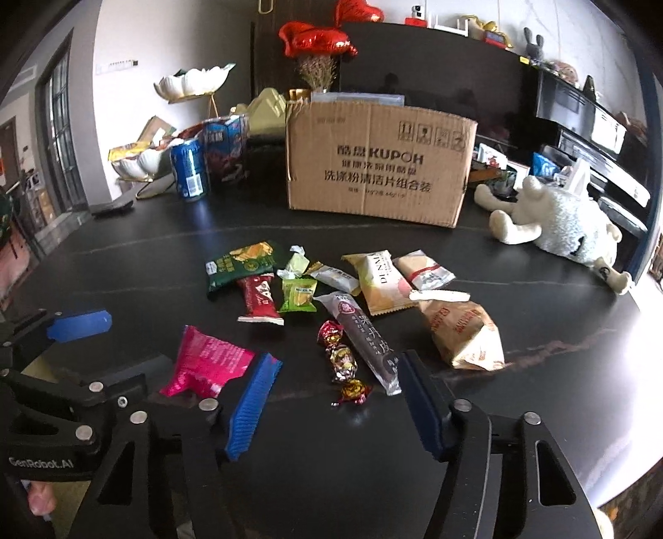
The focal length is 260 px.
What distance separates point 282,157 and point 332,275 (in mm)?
308

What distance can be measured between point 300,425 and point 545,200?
0.427 meters

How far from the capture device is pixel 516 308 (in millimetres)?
216

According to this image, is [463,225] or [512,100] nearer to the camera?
[463,225]

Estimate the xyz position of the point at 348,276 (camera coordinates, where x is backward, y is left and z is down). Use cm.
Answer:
(-23.3, -1.2, -0.9)

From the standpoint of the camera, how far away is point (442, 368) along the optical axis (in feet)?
0.559

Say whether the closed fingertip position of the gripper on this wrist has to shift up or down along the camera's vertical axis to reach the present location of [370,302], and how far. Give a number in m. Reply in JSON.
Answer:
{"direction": "up", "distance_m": 0.023}

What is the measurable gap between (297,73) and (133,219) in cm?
162.8

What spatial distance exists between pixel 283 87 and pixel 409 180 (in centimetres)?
174.2

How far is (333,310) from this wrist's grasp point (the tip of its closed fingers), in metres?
0.069

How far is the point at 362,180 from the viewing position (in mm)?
299

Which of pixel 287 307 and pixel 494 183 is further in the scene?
pixel 494 183

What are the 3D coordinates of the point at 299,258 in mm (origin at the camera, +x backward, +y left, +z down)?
(-247, 35, -26)

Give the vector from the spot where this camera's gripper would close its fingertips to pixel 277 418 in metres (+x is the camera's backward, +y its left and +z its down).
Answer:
(-0.013, 0.038, 0.047)

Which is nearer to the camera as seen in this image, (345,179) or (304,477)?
(304,477)

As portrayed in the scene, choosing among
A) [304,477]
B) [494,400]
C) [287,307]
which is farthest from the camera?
[287,307]

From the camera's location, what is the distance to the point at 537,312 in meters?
0.210

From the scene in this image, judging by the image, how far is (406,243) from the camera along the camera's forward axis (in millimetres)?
295

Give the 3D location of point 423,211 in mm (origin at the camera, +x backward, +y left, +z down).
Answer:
(-312, -116, -98)

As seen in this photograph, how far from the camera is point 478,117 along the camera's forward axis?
1.204 meters

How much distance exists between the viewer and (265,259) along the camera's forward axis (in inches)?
9.82

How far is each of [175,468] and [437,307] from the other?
211 millimetres

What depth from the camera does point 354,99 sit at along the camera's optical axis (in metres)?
0.436

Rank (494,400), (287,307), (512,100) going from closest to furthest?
(494,400) → (287,307) → (512,100)

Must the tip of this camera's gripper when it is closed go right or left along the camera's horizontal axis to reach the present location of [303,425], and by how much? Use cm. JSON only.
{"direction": "left", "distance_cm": 2.1}

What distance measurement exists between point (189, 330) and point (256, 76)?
2035mm

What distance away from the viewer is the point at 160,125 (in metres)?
1.557
